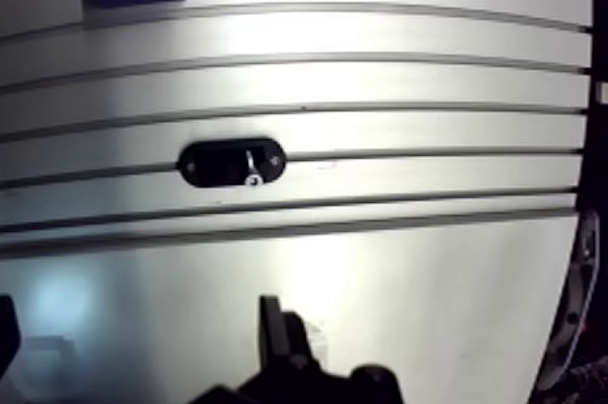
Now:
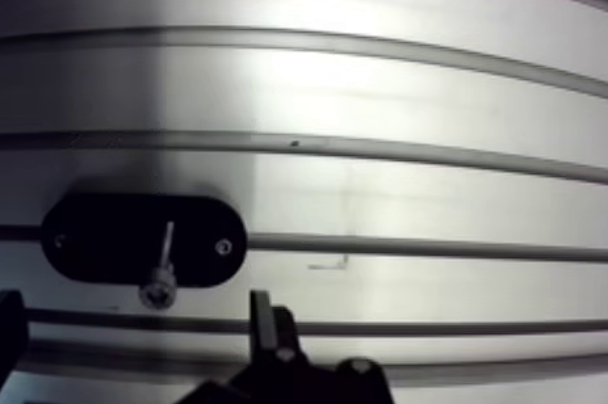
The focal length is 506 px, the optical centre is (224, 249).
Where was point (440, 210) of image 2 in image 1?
[381, 133]
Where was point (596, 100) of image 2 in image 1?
[463, 65]
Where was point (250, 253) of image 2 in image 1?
[287, 164]
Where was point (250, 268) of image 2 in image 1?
[288, 171]
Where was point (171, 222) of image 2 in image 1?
[248, 151]
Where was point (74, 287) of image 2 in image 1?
[195, 194]
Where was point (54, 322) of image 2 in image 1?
[182, 216]
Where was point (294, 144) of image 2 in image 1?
[304, 108]
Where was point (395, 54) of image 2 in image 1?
[349, 58]
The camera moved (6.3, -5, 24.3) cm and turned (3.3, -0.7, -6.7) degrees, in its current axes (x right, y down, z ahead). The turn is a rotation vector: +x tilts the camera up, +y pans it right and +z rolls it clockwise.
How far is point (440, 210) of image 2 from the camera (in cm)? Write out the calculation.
In image 1: (381, 133)
Lens distortion: too large to triangulate
Depth by eye: about 24.3 cm
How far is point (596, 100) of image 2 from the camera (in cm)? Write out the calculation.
In image 1: (463, 65)
Lens distortion: too large to triangulate
Depth by eye: about 21.4 cm
